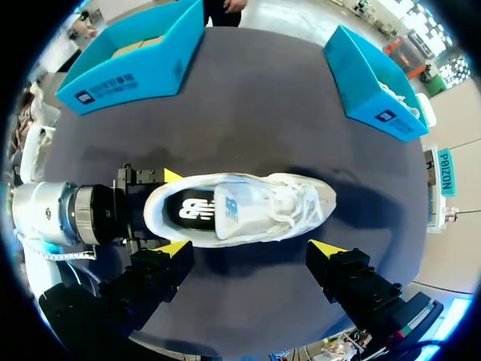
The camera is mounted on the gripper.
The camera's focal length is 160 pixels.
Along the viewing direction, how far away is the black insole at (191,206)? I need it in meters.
0.206
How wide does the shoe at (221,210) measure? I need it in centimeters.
7.9
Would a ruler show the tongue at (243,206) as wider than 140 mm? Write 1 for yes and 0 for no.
0
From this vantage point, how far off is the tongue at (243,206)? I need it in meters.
0.171
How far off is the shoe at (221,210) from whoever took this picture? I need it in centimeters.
16.3
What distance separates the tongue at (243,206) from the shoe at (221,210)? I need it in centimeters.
2.4
